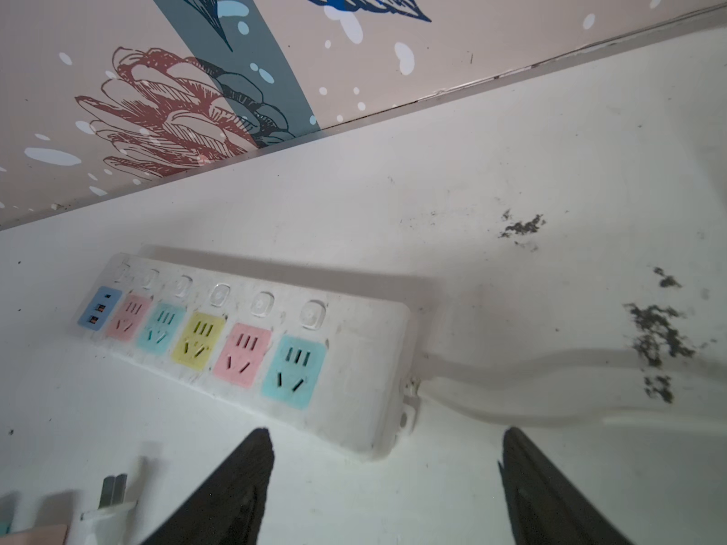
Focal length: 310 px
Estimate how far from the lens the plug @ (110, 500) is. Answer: 20.1 cm
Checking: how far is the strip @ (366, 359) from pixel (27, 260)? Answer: 51.8 cm
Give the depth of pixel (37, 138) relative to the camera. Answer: 41.6 cm
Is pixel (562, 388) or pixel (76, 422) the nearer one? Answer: Pixel (562, 388)
